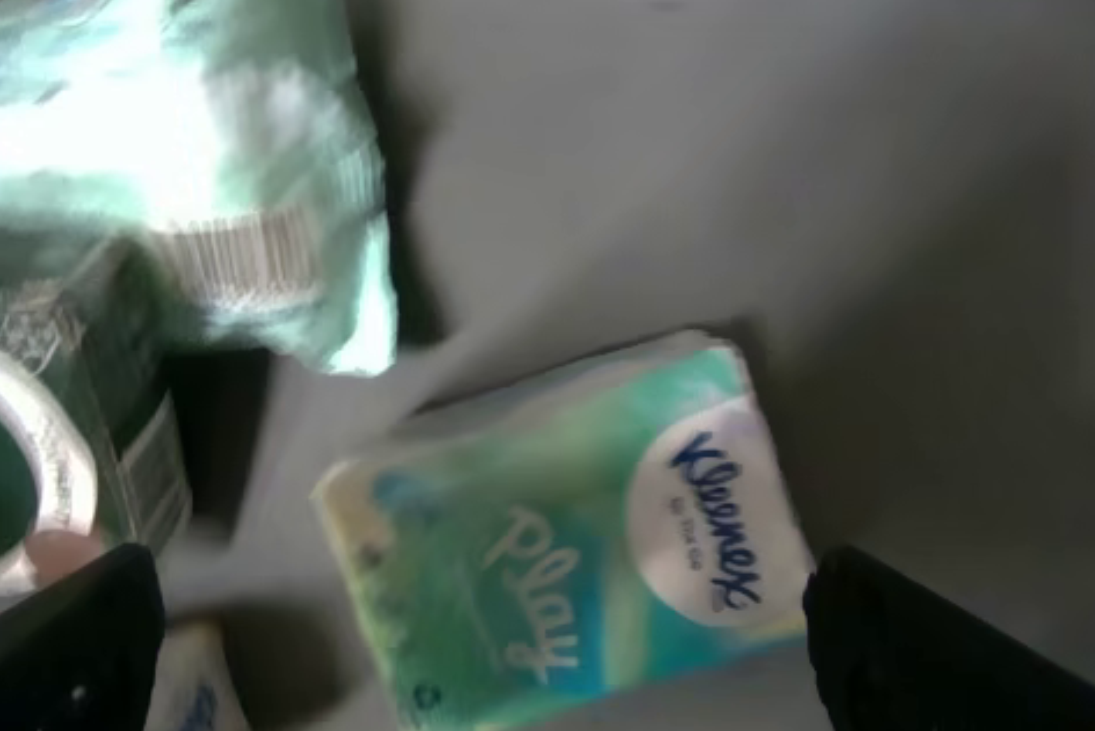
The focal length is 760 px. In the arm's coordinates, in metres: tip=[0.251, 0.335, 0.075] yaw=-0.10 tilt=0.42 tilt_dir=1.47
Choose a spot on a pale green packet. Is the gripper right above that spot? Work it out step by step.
Pale green packet: at (567, 534)
Going straight down, the gripper lands at: (471, 525)
Gap right in the image: about 0.015 m
Gap up in the image: about -0.001 m
Image right, in the arm's axes = (cos(yaw), sin(yaw)) = (cos(-0.10), sin(-0.10)) = (0.995, -0.100)
Image up, in the arm's axes = (-sin(yaw), cos(yaw)) = (0.100, 0.995)
Move = gap right * image right + gap up * image up = 0.015 * (0.995, -0.100) + (-0.001) * (0.100, 0.995) = (0.015, -0.002) m
Target = tip + move = (0.251, 0.335) + (0.015, -0.002) = (0.266, 0.333) m
Distance to move = sqrt(0.015^2 + (-0.002)^2) = 0.015 m
Lined up (within 0.02 m)? 0.015 < 0.02, so yes
